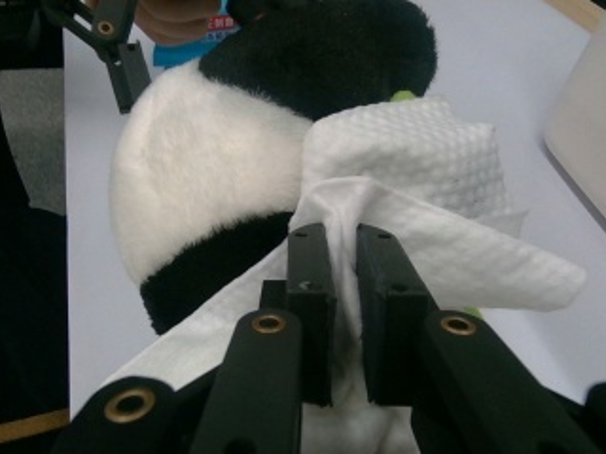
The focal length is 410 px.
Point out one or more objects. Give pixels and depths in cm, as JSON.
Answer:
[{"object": "panda", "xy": [197, 161], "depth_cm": 14.2}, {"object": "wipe", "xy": [427, 161], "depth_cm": 11.3}]

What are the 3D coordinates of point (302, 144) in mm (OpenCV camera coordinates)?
(0, -28, 139)

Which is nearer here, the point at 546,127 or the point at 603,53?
the point at 603,53

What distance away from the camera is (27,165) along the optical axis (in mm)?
1222

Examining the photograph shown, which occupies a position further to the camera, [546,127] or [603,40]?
[546,127]

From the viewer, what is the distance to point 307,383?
7.6 cm

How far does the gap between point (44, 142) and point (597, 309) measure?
1.468 metres

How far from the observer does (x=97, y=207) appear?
281mm

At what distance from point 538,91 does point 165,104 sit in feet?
1.119

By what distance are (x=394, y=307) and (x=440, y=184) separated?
0.192ft

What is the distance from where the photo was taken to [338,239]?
0.343 ft

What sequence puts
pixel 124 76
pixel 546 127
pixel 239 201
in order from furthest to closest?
pixel 546 127 > pixel 124 76 > pixel 239 201

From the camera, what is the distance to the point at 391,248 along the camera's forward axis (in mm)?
90

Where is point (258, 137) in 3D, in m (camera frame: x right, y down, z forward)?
(-0.015, -0.031, 0.140)

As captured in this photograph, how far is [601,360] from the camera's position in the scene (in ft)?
0.728

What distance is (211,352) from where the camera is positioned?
9.4 centimetres

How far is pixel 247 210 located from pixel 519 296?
86 millimetres

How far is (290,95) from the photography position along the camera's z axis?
141 mm
